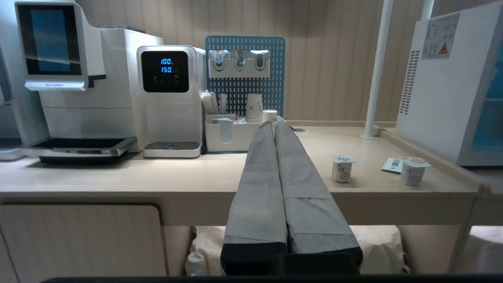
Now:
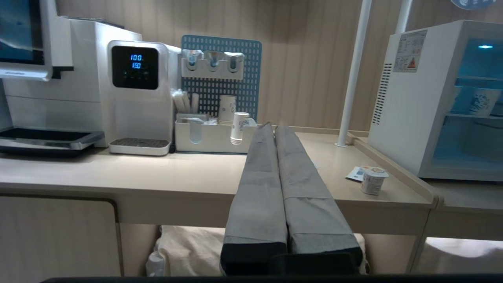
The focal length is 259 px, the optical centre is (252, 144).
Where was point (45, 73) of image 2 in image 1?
[83, 83]
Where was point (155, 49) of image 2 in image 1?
[183, 52]
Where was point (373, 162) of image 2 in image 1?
[405, 153]
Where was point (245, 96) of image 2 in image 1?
[270, 94]
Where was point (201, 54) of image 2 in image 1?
[227, 54]
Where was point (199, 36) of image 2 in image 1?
[222, 36]
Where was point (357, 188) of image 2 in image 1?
[396, 179]
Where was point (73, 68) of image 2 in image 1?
[105, 76]
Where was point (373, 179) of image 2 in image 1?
[414, 170]
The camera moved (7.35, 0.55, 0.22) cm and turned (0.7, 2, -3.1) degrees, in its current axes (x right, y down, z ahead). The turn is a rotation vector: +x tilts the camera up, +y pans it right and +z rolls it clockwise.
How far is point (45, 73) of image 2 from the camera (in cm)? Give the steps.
Match in image 1: (83, 83)
Lens distortion: small
With the camera's turn undone = (83, 83) rotated by (-0.7, -2, 3.1) degrees = (74, 75)
Disparity in x = 74 - 45 = 29 px
Pixels from centre = 74 - 252 = -178 px
Depth = (focal length * move right - pixels from centre * move ahead) / disparity = (259 * 7.35 - (-178) * 0.22) / 29 = (1903.65 - (-39.16)) / 29 = 1942.81 / 29 = 67.0 cm
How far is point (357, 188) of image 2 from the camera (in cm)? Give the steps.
Match in image 1: (396, 179)
Lens distortion: small
With the camera's turn undone = (396, 179) rotated by (-0.7, -2, 3.1) degrees = (383, 189)
Disparity in x = 383 - 357 = 26 px
Pixels from centre = 383 - 252 = 131 px
Depth = (focal length * move right - pixels from centre * move ahead) / disparity = (259 * 7.35 - 131 * 0.22) / 26 = (1903.65 - 28.82) / 26 = 1874.83 / 26 = 72.1 cm
